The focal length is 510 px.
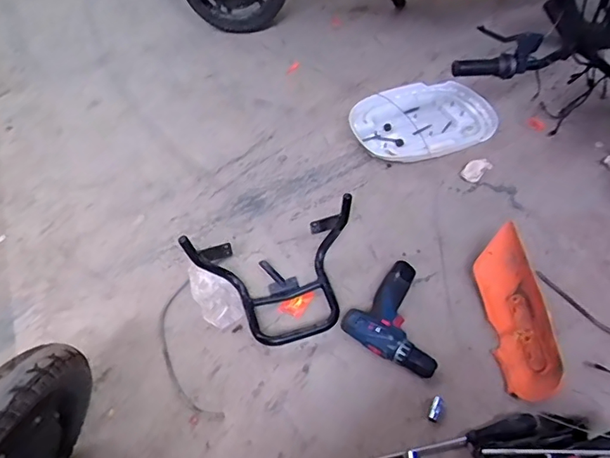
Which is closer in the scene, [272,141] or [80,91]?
[272,141]

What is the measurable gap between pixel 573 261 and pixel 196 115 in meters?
1.079

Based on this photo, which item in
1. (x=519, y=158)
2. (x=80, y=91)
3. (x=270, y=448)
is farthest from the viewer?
(x=80, y=91)

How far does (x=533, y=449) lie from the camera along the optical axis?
0.751m

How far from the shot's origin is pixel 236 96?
150.1cm

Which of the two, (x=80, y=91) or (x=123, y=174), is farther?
(x=80, y=91)

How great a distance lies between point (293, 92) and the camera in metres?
1.478

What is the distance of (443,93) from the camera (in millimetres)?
1427

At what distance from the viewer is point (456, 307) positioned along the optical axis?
981 millimetres

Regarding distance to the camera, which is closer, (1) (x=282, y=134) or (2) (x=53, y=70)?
(1) (x=282, y=134)

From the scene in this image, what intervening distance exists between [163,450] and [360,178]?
0.724 m

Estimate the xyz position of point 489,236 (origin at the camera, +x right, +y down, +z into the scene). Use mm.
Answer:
(400, 16, 1095)

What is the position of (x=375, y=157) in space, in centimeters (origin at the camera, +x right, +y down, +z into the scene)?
(17.8, -18.2, 127.7)

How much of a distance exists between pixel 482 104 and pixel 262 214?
0.693m

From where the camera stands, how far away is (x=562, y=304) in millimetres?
952

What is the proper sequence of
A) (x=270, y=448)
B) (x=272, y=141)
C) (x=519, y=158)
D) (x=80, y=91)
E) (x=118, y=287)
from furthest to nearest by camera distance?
(x=80, y=91)
(x=272, y=141)
(x=519, y=158)
(x=118, y=287)
(x=270, y=448)

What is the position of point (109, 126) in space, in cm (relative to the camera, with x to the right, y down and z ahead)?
(-54.6, -28.6, 141.3)

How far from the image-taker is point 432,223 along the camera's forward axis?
1116 millimetres

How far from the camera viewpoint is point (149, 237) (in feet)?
3.771

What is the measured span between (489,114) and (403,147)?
272 mm

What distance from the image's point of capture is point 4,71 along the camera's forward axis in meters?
1.672

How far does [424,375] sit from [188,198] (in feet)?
2.231

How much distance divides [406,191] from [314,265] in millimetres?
312
